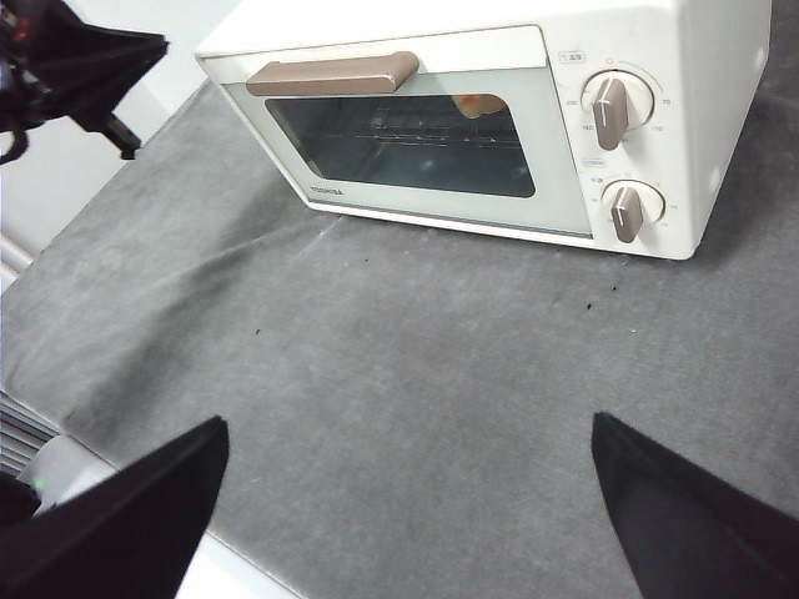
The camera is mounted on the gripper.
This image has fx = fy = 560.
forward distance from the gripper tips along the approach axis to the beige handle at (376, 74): 25.2 centimetres.
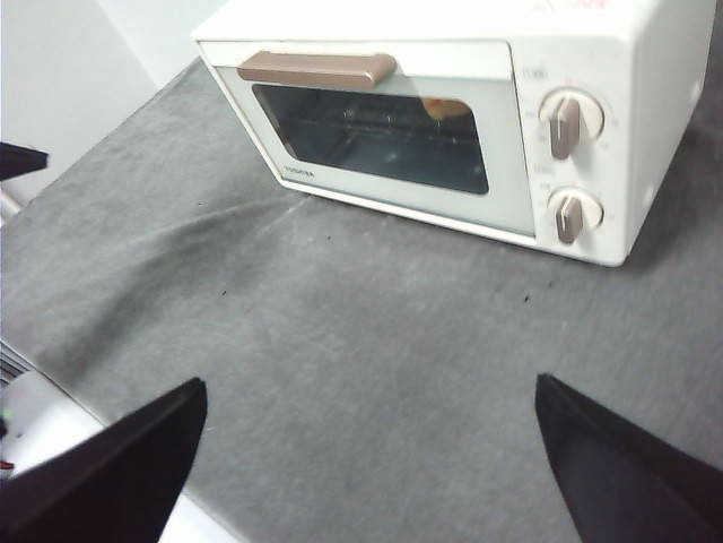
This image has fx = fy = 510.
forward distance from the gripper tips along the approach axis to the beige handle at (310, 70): 28.2 centimetres.
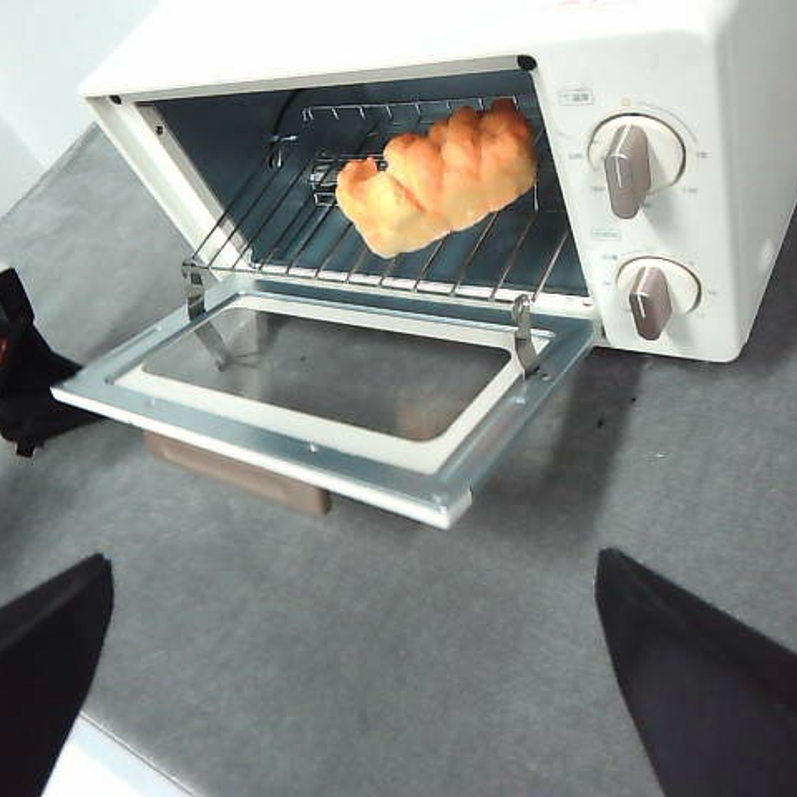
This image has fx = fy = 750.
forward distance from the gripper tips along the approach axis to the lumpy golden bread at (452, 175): 29.0 centimetres.
